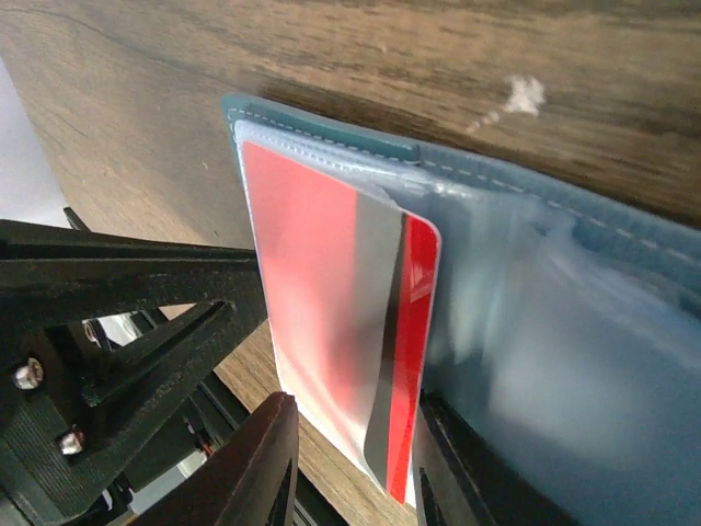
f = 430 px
### distance camera the surface at 34,89
(Unit: centimeters) Number only.
30.8

### distance camera the surface at 183,107
(Unit: centimeters) Number only.
13.6

### distance camera the surface at 193,344
(Unit: centimeters) Number only.
12.2

### distance camera the surface at 280,170
(Unit: centimeters) Number only.
8.9

